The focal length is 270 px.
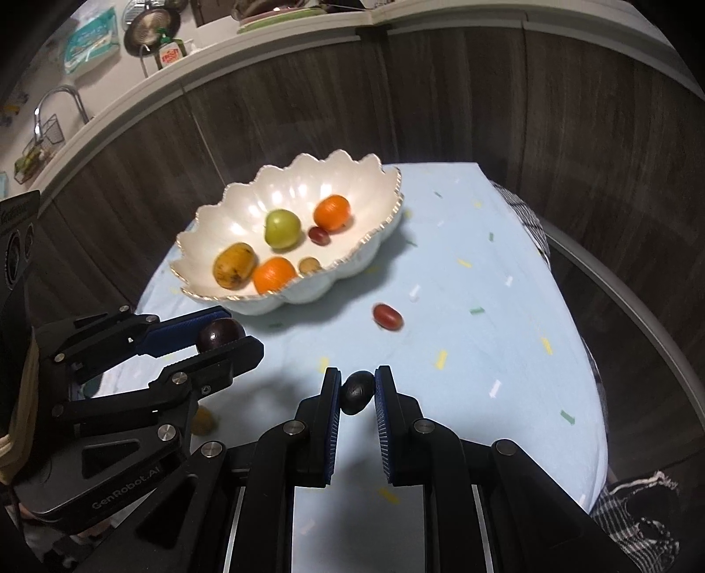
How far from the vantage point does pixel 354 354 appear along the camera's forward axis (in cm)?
22.4

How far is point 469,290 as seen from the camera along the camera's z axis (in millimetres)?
239

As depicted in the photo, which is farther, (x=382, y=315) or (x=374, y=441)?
(x=382, y=315)

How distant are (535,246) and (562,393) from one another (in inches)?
6.49

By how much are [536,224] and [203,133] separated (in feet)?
1.994

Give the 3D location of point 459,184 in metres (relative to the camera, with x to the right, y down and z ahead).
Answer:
(0.152, -0.176, 0.354)

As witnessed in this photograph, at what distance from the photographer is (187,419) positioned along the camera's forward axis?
3.09 inches

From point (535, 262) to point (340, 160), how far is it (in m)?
0.287

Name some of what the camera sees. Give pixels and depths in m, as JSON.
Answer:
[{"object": "small dark berry", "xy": [357, 392], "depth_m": 0.118}]

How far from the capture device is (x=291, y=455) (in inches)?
2.70

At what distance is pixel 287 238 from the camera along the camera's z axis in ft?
0.993

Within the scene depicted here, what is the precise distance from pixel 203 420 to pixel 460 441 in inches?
8.23

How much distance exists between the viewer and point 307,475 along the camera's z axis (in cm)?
6.4

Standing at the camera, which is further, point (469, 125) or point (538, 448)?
point (469, 125)

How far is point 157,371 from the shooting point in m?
0.246

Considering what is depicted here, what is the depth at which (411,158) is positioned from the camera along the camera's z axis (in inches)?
23.83

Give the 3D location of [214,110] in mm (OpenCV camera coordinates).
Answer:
(-285, -387, 385)

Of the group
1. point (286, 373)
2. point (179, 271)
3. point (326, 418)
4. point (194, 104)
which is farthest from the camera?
point (194, 104)
